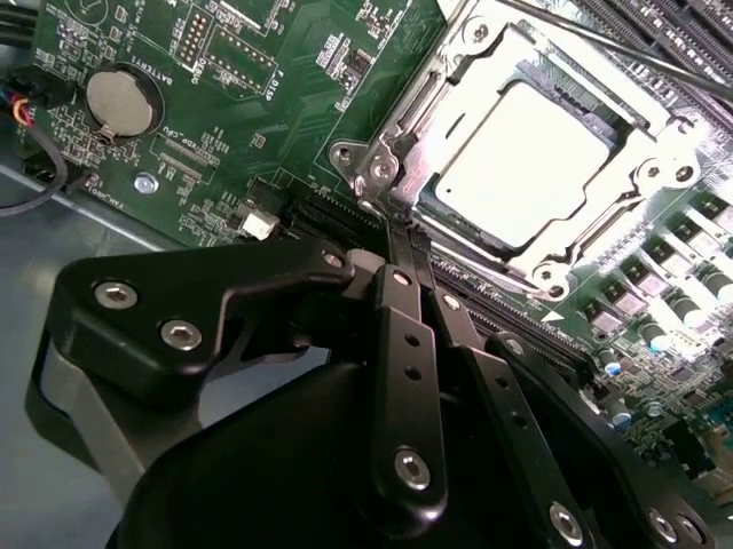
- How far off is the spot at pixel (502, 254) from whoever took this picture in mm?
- 159 millimetres or so.
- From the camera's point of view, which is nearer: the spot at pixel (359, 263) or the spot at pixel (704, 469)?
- The spot at pixel (359, 263) is the nearer one.
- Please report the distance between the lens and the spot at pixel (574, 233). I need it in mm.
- About 151 millimetres from the camera.
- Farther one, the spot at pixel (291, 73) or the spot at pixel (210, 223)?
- That would be the spot at pixel (210, 223).
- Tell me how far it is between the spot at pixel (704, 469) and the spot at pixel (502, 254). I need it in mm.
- It's about 132 millimetres.
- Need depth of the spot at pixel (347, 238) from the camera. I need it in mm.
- Roughly 161 millimetres.
